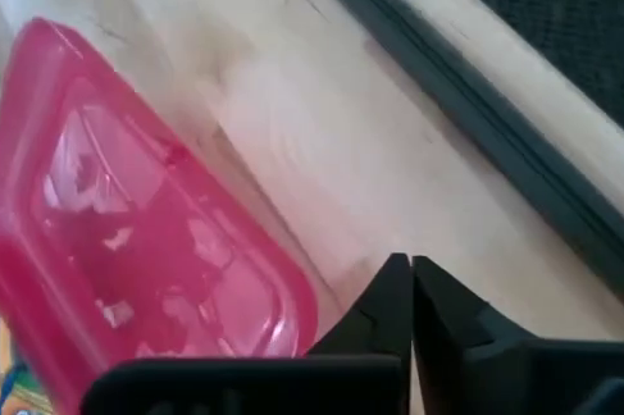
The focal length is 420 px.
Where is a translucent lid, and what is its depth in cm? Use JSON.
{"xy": [142, 272], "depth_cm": 21.0}
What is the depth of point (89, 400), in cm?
3.6
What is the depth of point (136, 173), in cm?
21.4
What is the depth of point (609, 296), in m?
0.165
